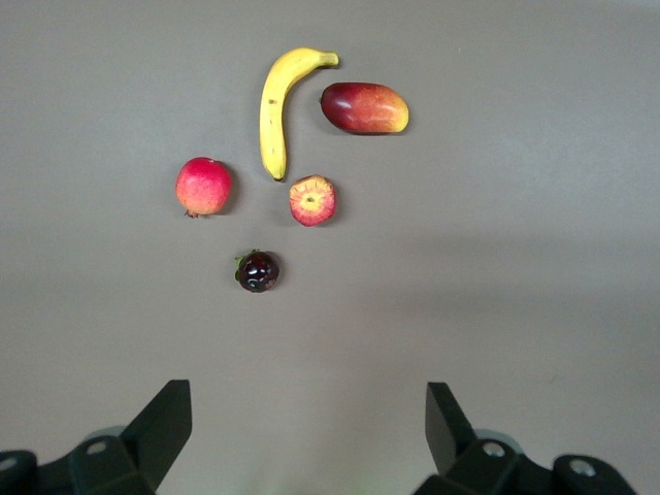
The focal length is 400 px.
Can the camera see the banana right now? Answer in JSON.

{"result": true}

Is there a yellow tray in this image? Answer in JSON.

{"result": false}

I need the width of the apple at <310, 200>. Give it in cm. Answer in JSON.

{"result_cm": 6.3}

